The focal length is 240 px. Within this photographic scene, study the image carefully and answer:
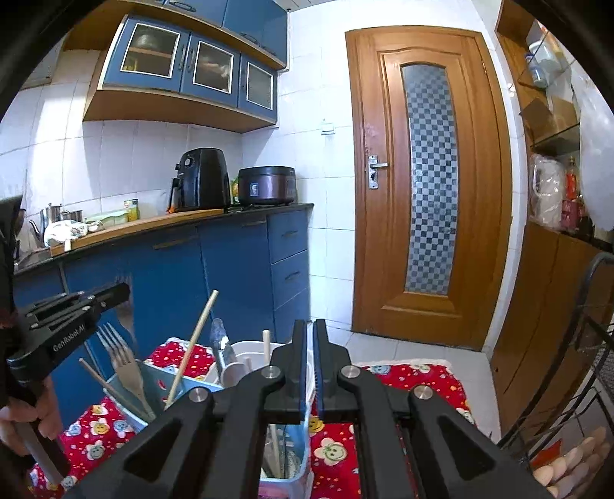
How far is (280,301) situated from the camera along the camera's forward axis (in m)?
1.22

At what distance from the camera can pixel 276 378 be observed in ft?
0.24

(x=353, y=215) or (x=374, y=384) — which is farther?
(x=353, y=215)

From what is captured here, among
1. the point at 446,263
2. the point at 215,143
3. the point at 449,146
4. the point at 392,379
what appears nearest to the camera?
the point at 392,379

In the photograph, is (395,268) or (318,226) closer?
(395,268)

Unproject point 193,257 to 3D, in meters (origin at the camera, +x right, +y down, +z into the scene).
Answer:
(-0.373, -0.030, 0.702)

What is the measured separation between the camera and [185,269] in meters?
0.68

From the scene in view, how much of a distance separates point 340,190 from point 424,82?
2.679ft

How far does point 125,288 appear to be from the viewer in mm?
177

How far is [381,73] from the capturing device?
914 mm

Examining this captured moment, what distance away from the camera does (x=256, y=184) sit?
1.12m

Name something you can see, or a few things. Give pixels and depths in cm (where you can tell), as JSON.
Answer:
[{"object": "fork", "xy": [123, 365], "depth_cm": 16.8}, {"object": "blue holder", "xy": [127, 411]}]

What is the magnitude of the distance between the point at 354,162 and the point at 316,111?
407 mm

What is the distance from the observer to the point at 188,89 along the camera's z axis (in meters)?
0.69

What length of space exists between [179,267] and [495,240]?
4.588 ft

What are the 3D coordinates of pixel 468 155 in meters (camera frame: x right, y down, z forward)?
(0.801, -0.556, 0.877)

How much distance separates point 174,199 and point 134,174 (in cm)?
29.5

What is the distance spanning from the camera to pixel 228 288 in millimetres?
866
